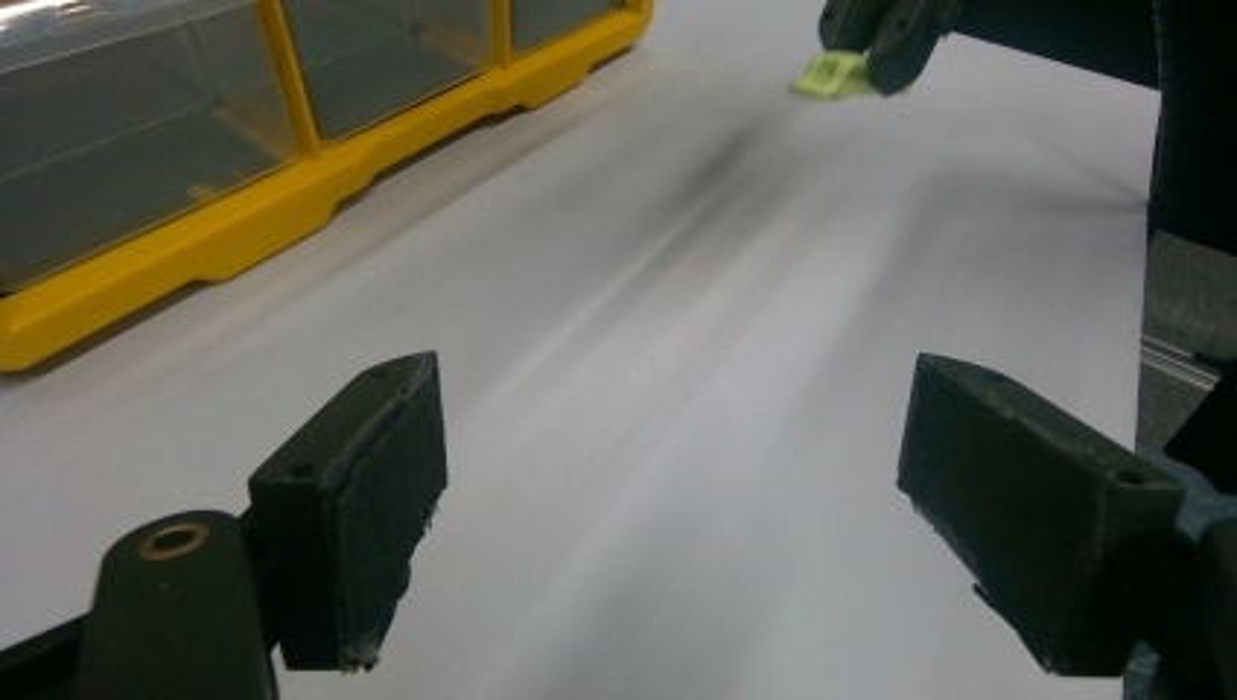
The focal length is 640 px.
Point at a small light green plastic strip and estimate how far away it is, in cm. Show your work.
Pixel: (835, 77)
Edges: (793, 81), (868, 69)
Size in pixels = √((868 - 793)² + (81 - 69)²) = 76 px
Actual size ≈ 2.3 cm
Depth = focal length · actual size / size in pixels = 640 · 2.3 / 76 = 19.4 cm
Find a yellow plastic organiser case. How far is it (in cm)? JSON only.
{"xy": [202, 115], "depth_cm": 22.9}
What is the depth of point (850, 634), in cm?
18.7
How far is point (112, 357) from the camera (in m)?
0.226
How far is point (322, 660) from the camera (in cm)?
6.7
